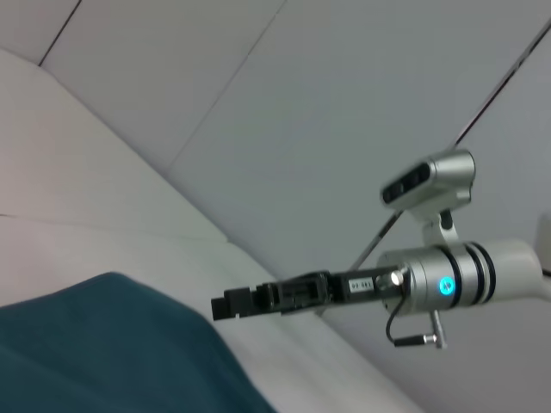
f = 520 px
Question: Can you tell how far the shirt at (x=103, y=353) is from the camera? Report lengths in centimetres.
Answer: ~37.9 centimetres.

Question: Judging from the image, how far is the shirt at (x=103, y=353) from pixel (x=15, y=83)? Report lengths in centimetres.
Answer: ~67.0 centimetres.

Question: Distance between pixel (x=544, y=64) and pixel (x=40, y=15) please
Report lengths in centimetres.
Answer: ~90.7 centimetres.

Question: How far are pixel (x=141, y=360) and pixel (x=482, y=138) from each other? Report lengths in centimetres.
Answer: ~61.6 centimetres.

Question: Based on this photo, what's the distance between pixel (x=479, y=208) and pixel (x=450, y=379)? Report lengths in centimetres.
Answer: ~25.7 centimetres.

